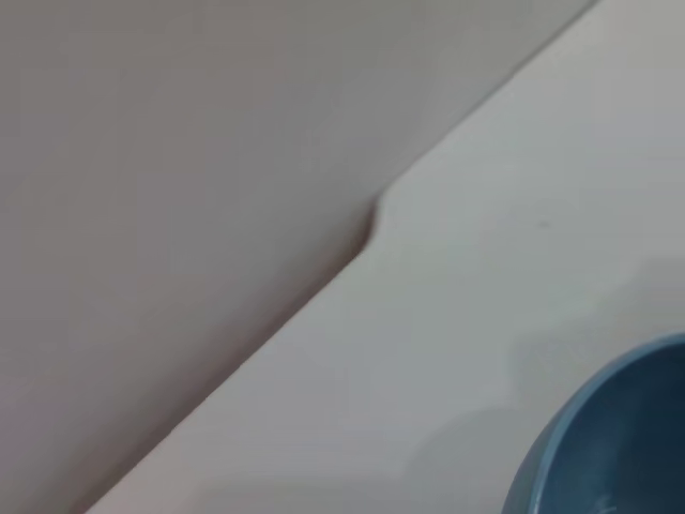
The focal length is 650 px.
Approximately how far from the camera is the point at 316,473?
1.054ft

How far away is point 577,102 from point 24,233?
0.396 m

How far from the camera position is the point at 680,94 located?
482 mm

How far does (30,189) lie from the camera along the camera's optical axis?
0.239m

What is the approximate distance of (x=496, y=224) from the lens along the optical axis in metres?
0.416

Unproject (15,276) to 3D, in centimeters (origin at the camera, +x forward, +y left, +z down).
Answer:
(25.2, 12.2, 0.6)

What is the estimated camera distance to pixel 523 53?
498 millimetres

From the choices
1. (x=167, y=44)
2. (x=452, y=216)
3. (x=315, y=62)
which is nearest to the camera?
(x=167, y=44)

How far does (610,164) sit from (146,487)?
0.349m

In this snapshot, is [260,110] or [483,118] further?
[483,118]

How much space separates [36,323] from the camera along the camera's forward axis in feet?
0.888

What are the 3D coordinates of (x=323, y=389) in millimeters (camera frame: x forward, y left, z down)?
(351, 6, 70)

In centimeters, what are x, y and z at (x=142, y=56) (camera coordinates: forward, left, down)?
(24.6, 7.2, -7.6)

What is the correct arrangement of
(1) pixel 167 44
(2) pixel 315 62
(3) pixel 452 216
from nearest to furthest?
(1) pixel 167 44 → (2) pixel 315 62 → (3) pixel 452 216

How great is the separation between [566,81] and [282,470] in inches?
14.30

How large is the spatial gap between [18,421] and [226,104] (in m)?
0.167

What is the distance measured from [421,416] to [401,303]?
7.2cm

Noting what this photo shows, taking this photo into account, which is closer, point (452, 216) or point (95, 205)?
point (95, 205)

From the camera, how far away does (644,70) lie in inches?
19.87

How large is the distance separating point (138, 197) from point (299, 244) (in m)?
0.128

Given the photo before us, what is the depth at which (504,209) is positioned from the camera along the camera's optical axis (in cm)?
42.4

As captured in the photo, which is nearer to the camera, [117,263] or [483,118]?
[117,263]

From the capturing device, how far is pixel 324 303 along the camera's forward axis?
388 millimetres
